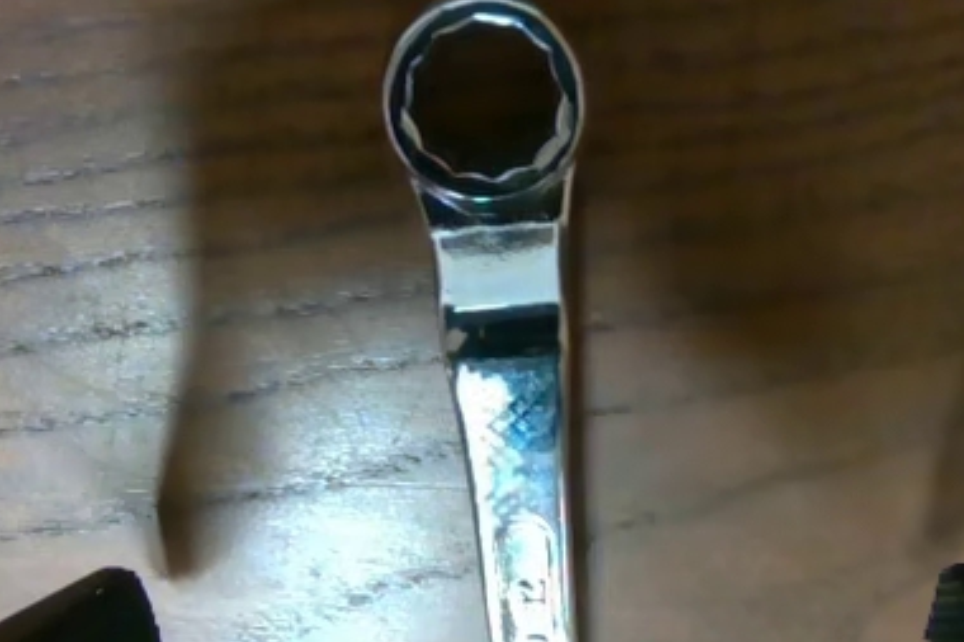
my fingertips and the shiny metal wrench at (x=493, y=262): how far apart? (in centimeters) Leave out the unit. 4.5
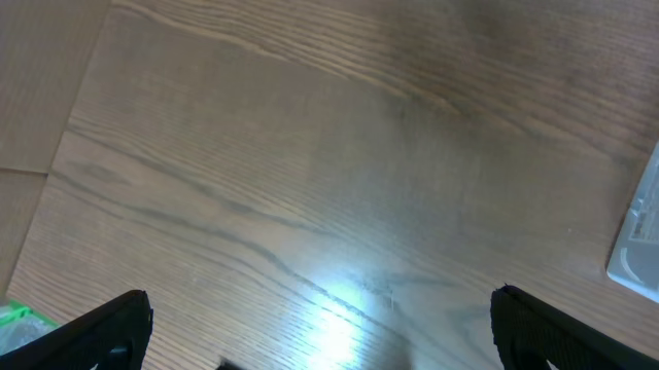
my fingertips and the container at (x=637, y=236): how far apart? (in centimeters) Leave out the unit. 40.3
